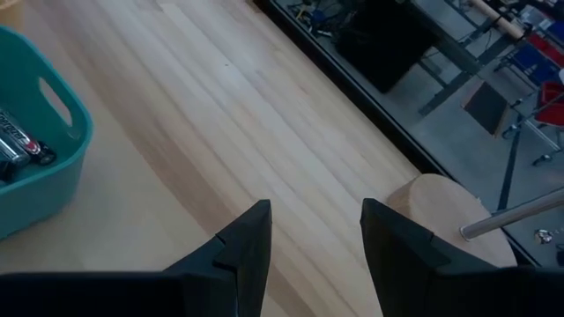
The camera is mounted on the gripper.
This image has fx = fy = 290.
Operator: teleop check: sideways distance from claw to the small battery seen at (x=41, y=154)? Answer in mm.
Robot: Best guess: 158 mm left.
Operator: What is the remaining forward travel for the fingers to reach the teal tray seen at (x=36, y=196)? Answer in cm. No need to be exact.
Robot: About 2 cm, forward only.
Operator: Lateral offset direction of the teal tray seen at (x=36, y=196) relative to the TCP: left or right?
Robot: Confirmed: left.
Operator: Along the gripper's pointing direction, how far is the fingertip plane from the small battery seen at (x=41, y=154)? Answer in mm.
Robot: I'd say 69 mm.
